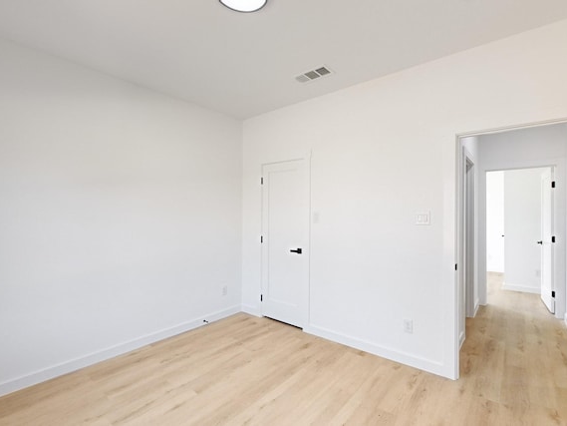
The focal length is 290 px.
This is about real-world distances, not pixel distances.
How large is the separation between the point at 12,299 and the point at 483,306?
5.90 m

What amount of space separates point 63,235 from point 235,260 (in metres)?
2.10

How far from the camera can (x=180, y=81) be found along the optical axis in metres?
3.06

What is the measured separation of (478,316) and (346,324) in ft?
7.71

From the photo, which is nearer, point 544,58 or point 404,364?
point 544,58

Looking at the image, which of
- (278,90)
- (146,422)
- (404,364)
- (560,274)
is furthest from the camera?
(560,274)

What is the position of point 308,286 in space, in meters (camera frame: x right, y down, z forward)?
(0.31, 0.90, 3.51)

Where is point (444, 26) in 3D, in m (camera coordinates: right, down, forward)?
(1.19, -1.37, 2.09)

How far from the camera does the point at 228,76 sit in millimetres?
2928

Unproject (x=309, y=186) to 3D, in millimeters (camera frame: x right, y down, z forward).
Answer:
(319, -326, 3501)

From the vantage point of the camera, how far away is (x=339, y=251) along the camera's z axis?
10.6 ft

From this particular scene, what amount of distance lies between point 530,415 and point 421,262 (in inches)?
49.5

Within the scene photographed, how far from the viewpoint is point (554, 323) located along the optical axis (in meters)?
3.75

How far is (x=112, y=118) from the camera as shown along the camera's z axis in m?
2.97

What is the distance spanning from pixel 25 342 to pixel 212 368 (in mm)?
1553

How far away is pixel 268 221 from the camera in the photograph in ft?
13.2

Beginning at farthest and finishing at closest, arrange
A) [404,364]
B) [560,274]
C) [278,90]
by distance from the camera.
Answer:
[560,274]
[278,90]
[404,364]

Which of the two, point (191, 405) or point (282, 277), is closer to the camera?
point (191, 405)

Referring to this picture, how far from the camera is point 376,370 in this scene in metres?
2.62

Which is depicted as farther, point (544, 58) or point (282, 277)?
point (282, 277)

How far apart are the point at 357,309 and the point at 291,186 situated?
1684 mm

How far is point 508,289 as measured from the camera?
5.55 m

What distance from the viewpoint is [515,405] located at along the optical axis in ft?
6.91
